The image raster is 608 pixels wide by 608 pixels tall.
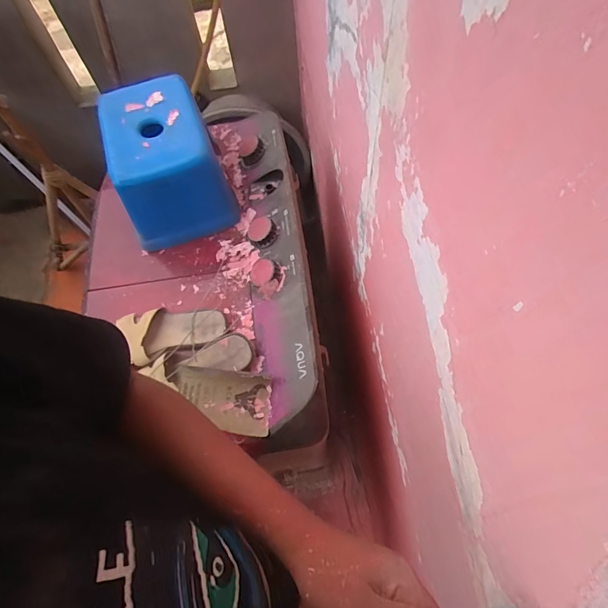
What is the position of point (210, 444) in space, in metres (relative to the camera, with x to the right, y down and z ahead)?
(-0.090, 0.135, 0.400)

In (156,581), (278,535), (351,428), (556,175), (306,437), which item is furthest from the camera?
(351,428)

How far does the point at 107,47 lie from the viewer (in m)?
1.49

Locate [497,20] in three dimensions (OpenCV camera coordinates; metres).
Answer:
(0.099, -0.144, 0.212)

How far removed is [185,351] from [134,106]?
0.49 m

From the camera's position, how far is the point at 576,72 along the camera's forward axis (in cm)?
16.5

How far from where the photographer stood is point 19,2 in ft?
4.88

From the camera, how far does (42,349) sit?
315 mm

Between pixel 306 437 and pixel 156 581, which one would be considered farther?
pixel 306 437

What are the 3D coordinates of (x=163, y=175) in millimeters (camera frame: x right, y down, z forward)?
(-243, -223, 722)

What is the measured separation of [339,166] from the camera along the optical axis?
86.8 cm

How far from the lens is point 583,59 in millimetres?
160

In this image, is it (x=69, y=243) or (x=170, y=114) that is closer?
(x=170, y=114)

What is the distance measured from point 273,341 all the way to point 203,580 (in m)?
0.44

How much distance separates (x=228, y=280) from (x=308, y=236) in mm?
1110

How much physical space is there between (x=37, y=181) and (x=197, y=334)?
4.994 feet

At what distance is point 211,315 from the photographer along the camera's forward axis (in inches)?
28.43

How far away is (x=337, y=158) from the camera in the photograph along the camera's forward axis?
874mm

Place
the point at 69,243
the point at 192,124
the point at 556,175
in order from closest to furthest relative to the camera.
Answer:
the point at 556,175
the point at 192,124
the point at 69,243

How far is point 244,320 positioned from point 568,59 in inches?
24.95

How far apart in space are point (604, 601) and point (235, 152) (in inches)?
36.36

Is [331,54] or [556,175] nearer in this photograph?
[556,175]

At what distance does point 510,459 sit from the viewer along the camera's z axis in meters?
0.32
